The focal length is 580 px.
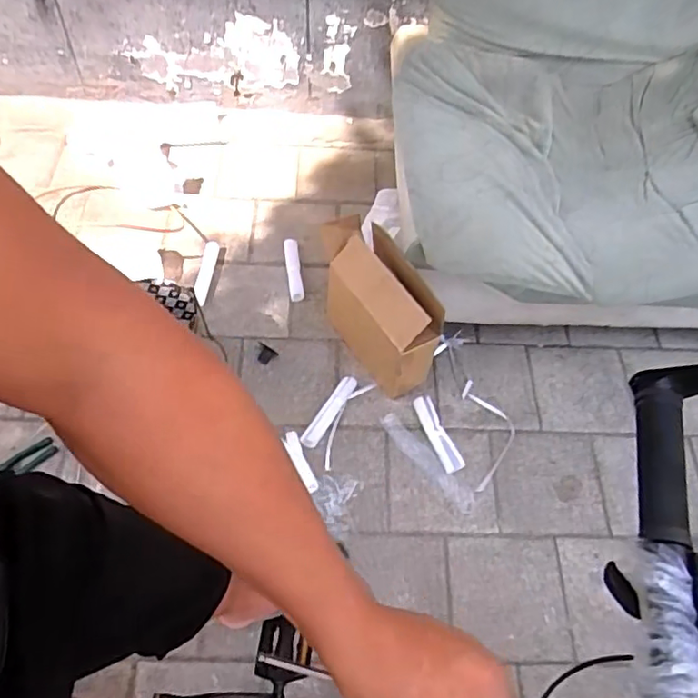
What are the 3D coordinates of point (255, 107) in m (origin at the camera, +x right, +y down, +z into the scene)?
(-0.303, -0.786, 1.895)

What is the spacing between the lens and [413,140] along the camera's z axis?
1.292m

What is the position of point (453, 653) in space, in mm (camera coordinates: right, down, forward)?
(63, 183, 351)

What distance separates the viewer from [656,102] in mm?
1438

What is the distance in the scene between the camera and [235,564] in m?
0.315

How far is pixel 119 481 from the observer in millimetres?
294

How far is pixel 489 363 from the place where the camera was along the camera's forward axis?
1503mm

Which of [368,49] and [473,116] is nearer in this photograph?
[473,116]

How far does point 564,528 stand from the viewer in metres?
1.285

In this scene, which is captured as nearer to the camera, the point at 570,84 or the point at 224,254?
the point at 570,84

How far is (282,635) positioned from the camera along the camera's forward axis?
936mm

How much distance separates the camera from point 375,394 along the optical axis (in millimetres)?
1436

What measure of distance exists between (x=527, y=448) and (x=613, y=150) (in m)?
0.753

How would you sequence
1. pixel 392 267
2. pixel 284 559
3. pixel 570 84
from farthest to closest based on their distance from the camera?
pixel 570 84, pixel 392 267, pixel 284 559

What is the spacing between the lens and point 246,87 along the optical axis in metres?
1.847

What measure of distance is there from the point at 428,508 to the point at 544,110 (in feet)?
3.229

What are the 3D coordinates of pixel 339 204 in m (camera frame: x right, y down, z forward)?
(-0.029, -0.439, 1.762)

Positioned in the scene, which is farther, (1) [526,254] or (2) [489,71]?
(2) [489,71]

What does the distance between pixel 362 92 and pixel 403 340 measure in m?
0.984

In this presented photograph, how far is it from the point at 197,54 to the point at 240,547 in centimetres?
177.8

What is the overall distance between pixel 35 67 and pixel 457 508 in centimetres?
171.7

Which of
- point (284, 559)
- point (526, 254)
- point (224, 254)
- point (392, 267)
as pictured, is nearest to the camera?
point (284, 559)

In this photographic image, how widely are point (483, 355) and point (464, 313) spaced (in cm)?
16.6
